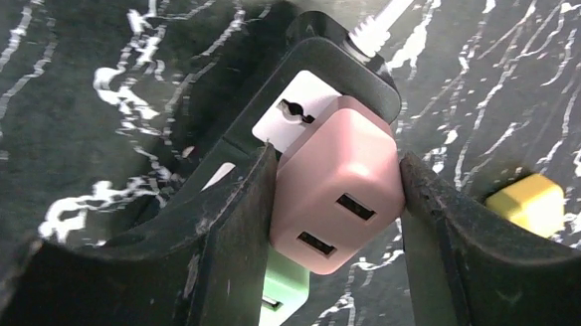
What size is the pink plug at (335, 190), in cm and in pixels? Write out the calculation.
True span ≈ 5.2 cm
Edge pixels: (279, 251), (390, 131)
Apparent span = √((390 − 279)² + (251 − 131)²) = 163 px
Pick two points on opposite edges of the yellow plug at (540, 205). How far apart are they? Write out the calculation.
True span ≈ 4.7 cm
Edge pixels: (505, 188), (563, 217)
Apparent span = √((563 − 505)² + (217 − 188)²) = 65 px
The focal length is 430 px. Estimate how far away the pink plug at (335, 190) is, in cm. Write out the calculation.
Depth = focal length × true span ÷ apparent span = 430 × 5.2 ÷ 163 = 13.7 cm
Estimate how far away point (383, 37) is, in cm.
15.8
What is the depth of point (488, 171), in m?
0.29
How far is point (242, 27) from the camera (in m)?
0.20
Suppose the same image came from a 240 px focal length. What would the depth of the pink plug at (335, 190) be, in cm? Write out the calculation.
Depth = focal length × true span ÷ apparent span = 240 × 5.2 ÷ 163 = 7.7 cm
